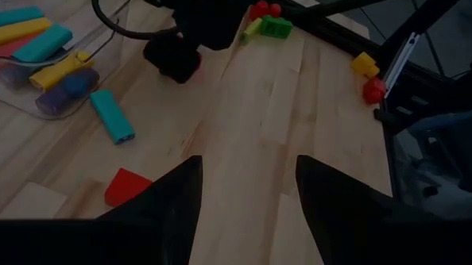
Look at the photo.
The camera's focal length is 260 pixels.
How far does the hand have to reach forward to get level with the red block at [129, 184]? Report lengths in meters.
0.129 meters
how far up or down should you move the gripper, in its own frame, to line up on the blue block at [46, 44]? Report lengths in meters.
up by 0.042 meters
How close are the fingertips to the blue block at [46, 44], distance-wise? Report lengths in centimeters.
34.0 centimeters
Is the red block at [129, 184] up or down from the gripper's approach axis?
down
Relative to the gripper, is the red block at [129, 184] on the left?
yes
